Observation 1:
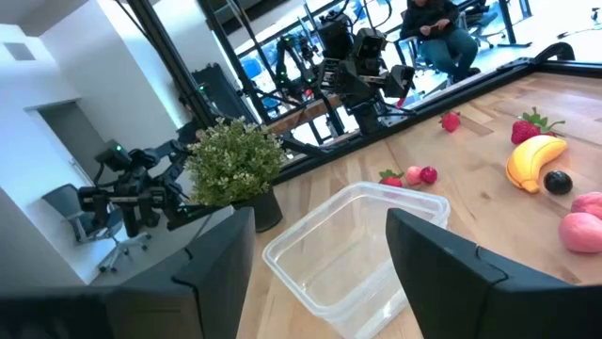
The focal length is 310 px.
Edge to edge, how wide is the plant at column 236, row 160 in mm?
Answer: 164
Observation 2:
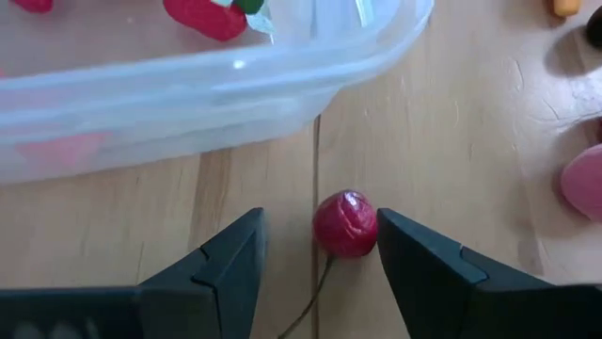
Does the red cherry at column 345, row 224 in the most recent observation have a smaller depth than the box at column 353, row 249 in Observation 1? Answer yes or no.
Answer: yes
